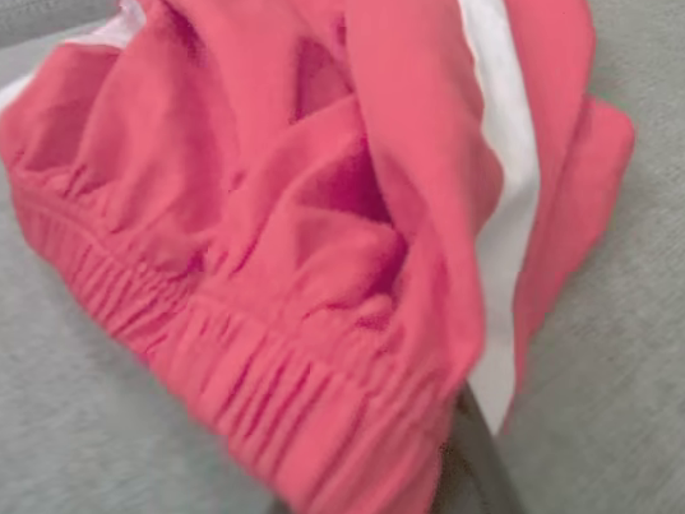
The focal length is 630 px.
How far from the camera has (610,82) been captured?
245 millimetres

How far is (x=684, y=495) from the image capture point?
0.132m

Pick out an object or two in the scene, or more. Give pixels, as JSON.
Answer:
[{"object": "garment", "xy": [316, 202]}]

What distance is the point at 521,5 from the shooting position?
0.223 meters

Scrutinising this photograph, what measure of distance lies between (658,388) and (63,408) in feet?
0.473

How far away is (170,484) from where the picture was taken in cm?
13.6

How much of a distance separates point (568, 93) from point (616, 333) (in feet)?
0.251

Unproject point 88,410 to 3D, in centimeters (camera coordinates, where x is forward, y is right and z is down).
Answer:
(14.9, -5.9, 3.6)

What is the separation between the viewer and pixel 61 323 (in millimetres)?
167

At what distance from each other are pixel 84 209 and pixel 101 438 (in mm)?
52

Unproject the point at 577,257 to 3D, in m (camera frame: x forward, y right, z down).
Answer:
(0.165, 0.064, 0.000)

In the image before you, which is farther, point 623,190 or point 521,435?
point 623,190

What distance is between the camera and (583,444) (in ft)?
0.461

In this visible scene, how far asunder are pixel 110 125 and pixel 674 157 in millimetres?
182

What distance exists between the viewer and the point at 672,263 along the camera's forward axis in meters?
0.177

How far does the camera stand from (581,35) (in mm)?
213
